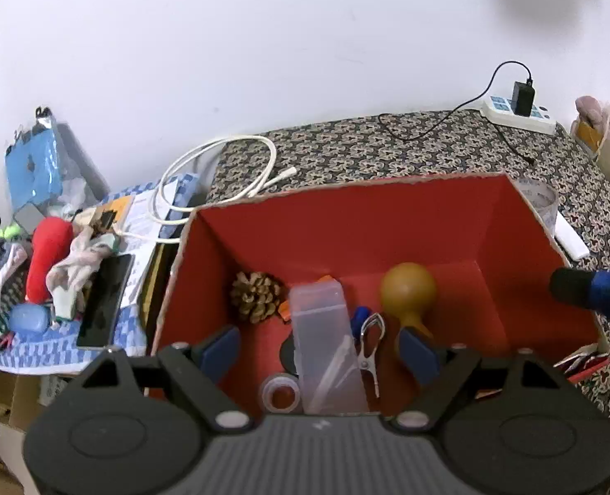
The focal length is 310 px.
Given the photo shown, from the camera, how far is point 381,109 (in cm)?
58.8

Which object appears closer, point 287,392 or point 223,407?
point 223,407

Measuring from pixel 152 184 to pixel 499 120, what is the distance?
74.0cm

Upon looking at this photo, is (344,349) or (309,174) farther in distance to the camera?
(309,174)

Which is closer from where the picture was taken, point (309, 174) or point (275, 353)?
point (275, 353)

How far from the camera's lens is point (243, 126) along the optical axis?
60.9 centimetres

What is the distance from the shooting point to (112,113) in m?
0.541

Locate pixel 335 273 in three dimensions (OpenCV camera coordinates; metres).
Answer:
(0.033, 0.029, 0.332)

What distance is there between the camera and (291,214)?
10.63 inches

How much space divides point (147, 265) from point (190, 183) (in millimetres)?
212

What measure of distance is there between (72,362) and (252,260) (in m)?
0.338

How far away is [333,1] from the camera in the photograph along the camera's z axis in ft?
1.380

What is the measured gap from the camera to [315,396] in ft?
0.734

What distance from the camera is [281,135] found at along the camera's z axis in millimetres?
591

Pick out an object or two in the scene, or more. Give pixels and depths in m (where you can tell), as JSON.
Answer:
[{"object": "white cable", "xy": [219, 167]}, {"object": "clear plastic case", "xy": [327, 344]}, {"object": "metal clip", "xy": [370, 340], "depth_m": 0.274}, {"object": "red cardboard box", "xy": [355, 229], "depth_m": 0.285}, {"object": "small tape roll", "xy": [281, 394], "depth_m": 0.256}, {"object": "phone", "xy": [106, 307], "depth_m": 0.383}]

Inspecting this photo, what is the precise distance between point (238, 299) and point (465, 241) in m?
0.245

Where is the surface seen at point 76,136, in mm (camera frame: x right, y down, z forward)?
(-564, -274, 560)

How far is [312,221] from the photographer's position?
277mm
